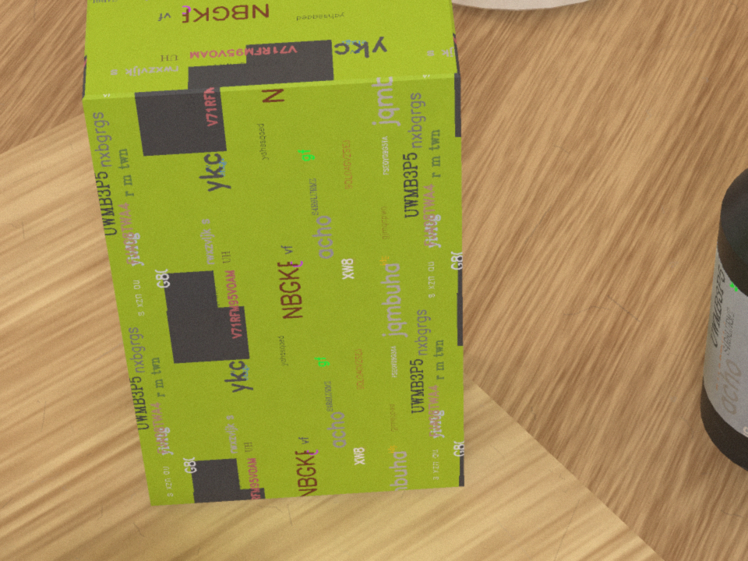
Q1. Any idea how far the point at (588, 238) is from the box @ (284, 240)?
A1. It's about 18.0 centimetres.

Q2. What distance is the point at (383, 255) from the camera at?
A2. It's about 61.1 centimetres away.

Q3. hey which is further back, the point at (273, 142) or the point at (499, 106)
A3. The point at (499, 106) sits farther back.

